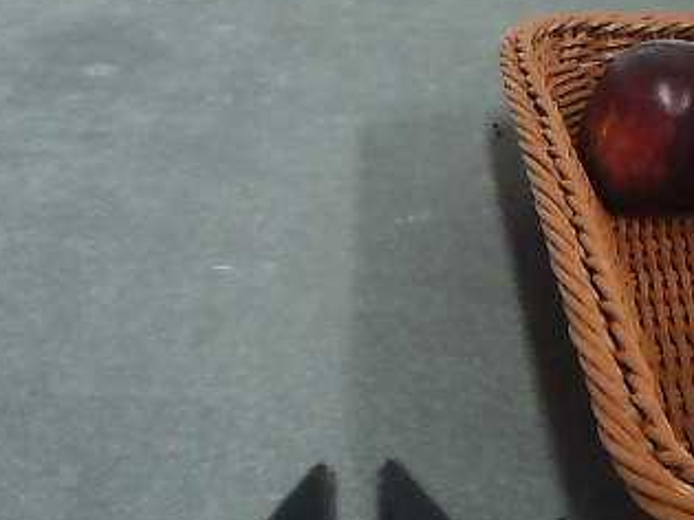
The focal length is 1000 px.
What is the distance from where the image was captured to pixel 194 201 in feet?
1.385

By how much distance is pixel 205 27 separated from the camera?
23.55 inches

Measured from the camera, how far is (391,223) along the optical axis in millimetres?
406

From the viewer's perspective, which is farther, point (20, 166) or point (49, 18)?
point (49, 18)

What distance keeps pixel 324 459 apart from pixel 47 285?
13.7cm

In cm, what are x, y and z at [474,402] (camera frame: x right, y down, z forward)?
(4.0, 4.5, 31.4)

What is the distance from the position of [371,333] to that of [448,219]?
8.4cm

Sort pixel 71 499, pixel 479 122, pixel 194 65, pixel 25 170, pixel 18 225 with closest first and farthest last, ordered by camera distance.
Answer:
pixel 71 499
pixel 18 225
pixel 25 170
pixel 479 122
pixel 194 65

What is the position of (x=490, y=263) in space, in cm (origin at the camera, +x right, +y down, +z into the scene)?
(5.5, 0.1, 38.2)

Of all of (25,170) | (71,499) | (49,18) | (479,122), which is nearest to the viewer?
(71,499)

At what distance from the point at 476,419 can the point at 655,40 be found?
17.3 cm

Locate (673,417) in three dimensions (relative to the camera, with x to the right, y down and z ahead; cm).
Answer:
(9.6, 4.6, 29.4)

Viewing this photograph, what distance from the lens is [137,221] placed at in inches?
16.06

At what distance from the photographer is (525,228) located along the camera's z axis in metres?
0.402

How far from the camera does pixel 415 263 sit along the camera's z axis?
15.05 inches

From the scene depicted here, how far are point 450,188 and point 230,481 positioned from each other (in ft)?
0.623

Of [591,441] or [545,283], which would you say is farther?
[545,283]

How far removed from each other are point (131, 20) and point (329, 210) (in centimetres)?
25.9

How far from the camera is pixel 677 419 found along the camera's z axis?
0.293 m

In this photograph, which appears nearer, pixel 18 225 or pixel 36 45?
pixel 18 225

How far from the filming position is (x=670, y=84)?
35.9cm

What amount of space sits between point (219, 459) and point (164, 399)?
0.033m

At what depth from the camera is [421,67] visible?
0.545m
